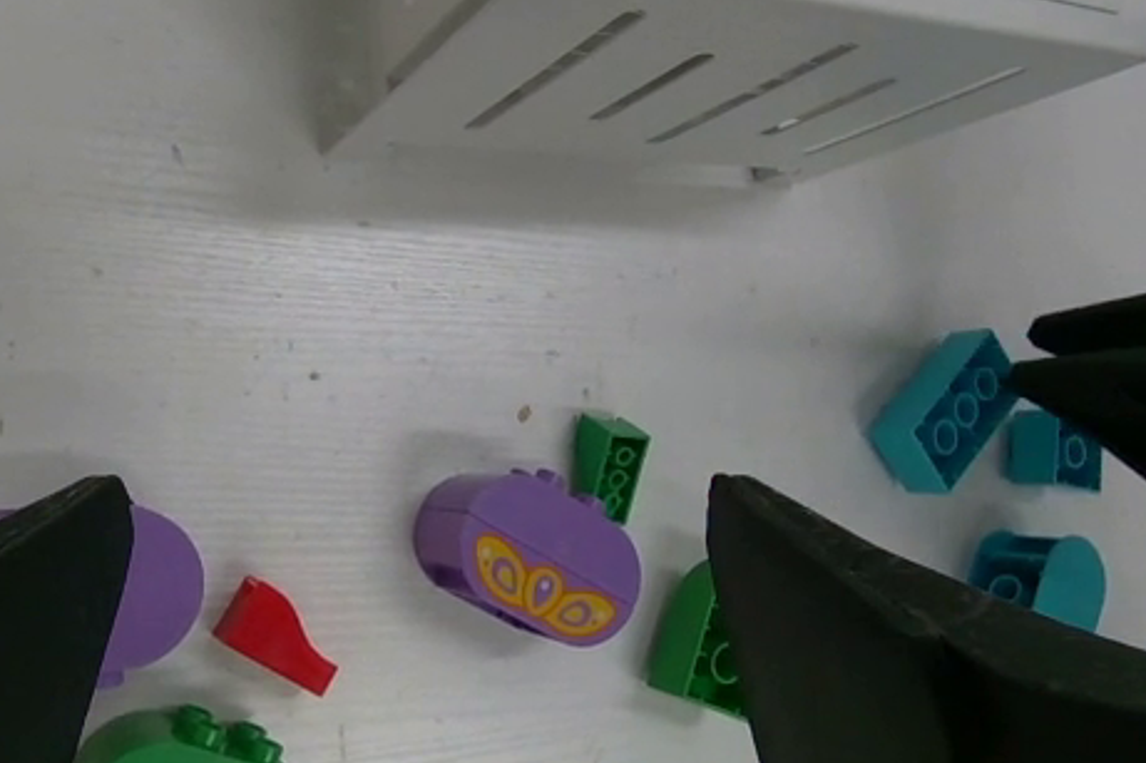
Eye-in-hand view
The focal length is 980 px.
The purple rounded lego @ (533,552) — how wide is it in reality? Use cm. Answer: 4.2
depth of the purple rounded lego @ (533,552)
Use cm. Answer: 27.6
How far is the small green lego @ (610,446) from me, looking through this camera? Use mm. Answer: 310
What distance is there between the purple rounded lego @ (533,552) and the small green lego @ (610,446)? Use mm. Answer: 53
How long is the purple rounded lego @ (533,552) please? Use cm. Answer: 6.8
